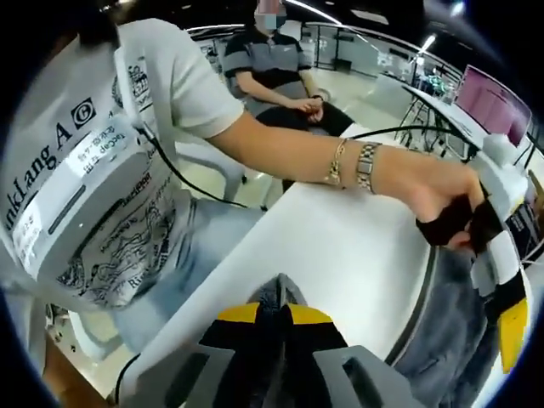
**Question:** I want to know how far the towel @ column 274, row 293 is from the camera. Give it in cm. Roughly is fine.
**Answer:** 13 centimetres

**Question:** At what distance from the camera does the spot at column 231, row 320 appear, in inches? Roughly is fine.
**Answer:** 3 inches

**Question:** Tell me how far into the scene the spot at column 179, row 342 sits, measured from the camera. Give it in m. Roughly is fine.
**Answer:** 0.12 metres

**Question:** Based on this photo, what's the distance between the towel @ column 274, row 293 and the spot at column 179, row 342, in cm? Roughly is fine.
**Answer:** 11 centimetres

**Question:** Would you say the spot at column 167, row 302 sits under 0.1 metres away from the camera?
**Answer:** no

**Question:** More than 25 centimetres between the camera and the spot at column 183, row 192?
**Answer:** yes

